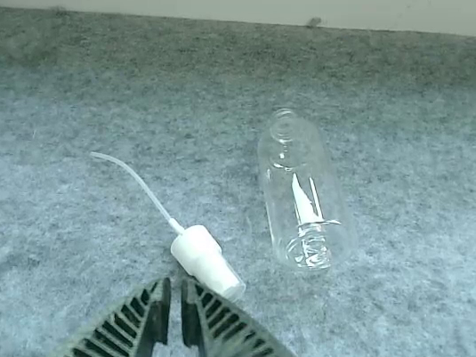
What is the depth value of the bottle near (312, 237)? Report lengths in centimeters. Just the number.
23.1
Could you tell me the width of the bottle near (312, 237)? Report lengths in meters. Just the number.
0.049
